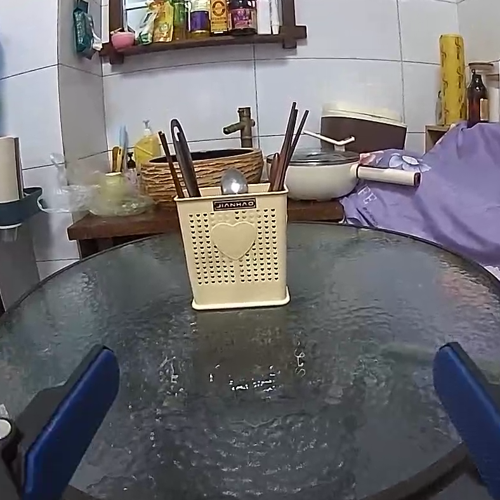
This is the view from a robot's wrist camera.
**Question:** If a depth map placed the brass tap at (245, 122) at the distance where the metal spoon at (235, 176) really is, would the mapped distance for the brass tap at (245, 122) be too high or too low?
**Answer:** too low

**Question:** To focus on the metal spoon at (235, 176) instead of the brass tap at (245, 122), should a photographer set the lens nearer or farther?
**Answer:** nearer

